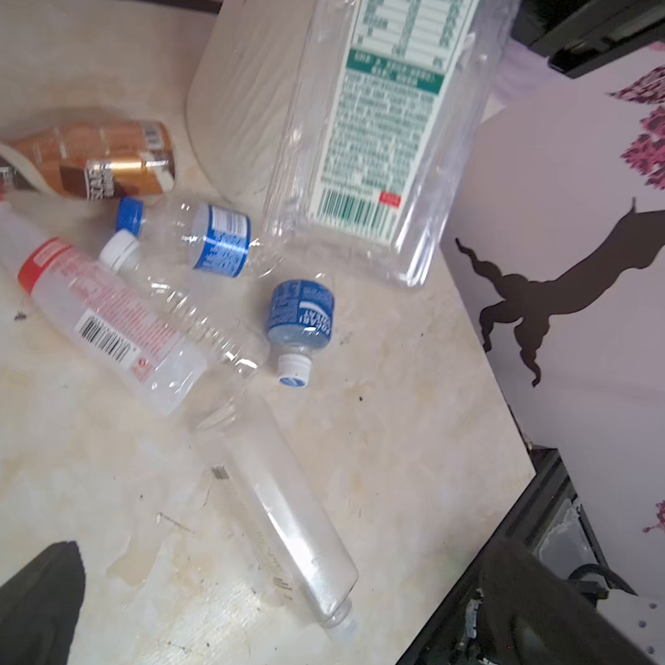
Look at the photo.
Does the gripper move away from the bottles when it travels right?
Yep

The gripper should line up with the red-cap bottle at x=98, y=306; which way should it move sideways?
Left

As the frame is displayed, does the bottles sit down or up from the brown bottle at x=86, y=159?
Down

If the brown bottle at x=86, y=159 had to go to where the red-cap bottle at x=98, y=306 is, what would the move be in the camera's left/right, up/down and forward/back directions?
21 mm right / 106 mm down / 26 mm back

